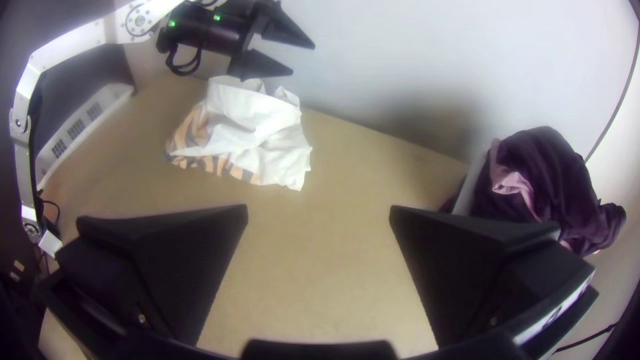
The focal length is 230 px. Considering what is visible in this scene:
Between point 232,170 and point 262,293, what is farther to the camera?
point 232,170

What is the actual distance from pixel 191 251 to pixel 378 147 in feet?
1.51

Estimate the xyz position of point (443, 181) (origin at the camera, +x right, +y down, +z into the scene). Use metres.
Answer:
(0.258, 0.059, 0.431)

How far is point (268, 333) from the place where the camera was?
22.8cm

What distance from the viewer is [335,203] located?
0.39 m

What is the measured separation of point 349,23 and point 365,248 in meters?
0.49

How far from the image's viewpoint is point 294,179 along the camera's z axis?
38.0 centimetres

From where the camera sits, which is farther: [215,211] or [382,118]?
[382,118]

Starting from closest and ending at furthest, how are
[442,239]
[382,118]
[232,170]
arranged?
[442,239], [232,170], [382,118]

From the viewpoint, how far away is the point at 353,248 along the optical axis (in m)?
0.33

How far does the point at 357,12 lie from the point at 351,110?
0.29 metres

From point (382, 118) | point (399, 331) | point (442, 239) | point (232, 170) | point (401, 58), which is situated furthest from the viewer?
point (382, 118)

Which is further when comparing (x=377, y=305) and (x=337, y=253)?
(x=337, y=253)

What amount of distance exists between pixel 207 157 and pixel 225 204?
0.10 m

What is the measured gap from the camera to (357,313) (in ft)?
0.84

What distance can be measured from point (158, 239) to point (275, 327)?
0.28 metres

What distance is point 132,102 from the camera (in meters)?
0.58

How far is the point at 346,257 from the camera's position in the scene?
0.32 metres

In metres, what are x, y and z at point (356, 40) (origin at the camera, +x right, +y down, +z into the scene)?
(0.089, -0.280, 0.517)

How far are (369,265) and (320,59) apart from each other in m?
0.52

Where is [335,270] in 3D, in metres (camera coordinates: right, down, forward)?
(0.022, 0.171, 0.302)

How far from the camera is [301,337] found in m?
0.23

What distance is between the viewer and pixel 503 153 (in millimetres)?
259
